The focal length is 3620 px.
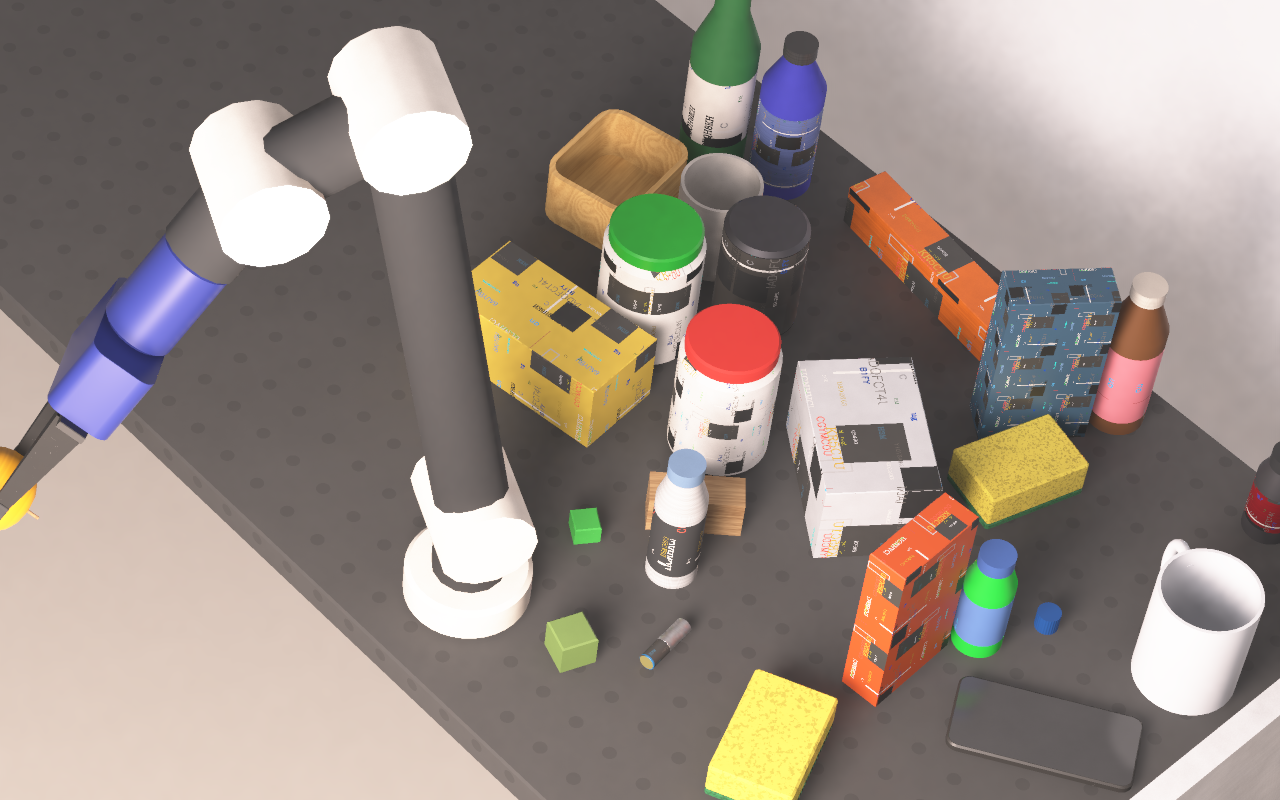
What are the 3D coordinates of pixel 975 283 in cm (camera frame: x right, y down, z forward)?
(28.9, -10.0, 312.1)

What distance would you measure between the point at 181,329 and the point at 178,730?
1.413 metres

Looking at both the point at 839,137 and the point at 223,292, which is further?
the point at 839,137

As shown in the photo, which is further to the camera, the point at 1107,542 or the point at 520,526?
the point at 1107,542

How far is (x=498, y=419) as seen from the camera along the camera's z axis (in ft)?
9.935

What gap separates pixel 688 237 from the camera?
3.005 m

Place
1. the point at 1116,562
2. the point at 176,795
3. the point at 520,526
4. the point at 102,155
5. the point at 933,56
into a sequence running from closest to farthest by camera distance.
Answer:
the point at 520,526, the point at 1116,562, the point at 102,155, the point at 933,56, the point at 176,795

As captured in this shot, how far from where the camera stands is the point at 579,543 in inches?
115.99

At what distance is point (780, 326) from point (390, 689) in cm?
100.5

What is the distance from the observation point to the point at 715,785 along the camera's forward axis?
2.783 meters

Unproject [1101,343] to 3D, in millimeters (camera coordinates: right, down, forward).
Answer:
(380, -47, 2985)

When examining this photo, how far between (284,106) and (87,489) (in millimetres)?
969

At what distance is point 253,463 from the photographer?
297.2 cm

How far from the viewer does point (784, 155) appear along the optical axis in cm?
318.7

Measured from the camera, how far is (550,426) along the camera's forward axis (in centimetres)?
302.8

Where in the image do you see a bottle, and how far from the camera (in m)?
(1133, 357), 3.007 m

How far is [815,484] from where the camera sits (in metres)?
2.939

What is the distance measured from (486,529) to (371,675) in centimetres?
120.7
